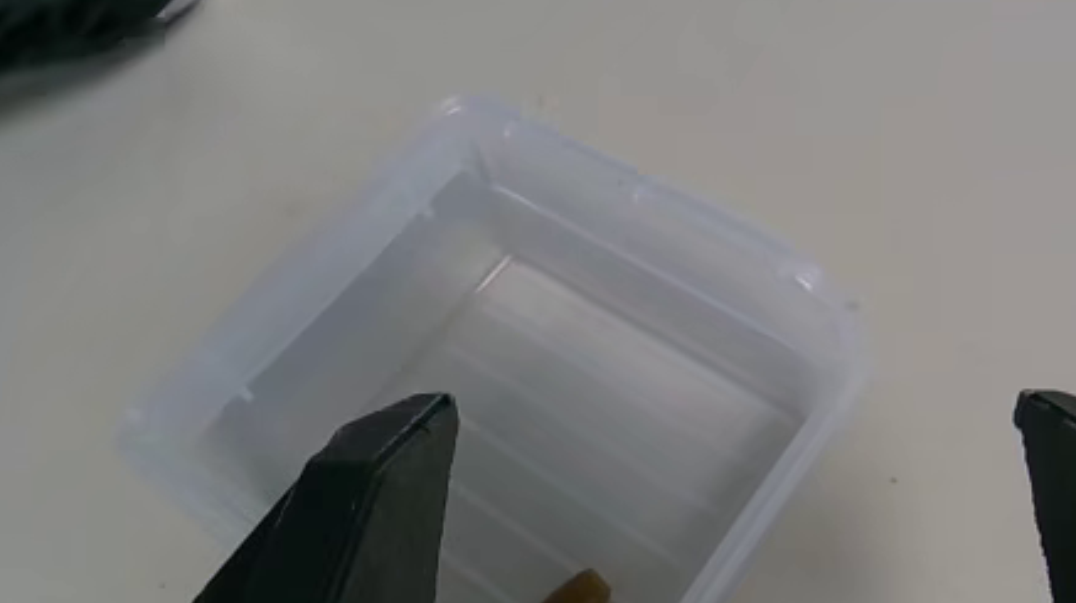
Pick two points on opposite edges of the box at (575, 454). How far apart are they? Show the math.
Real span: about 11.9 cm
Opposite edges: (314, 235), (727, 581)
Span in pixels = sqrt((727 - 314)^2 + (581 - 235)^2) = 539 px
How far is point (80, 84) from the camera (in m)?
0.33
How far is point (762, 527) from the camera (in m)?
0.21
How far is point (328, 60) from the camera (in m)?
0.32
